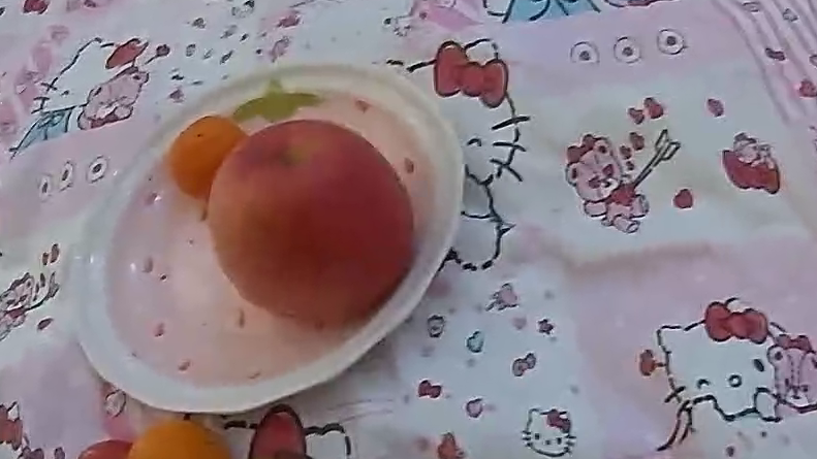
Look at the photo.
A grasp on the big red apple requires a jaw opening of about 0.077 m.
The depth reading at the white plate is 0.290 m.
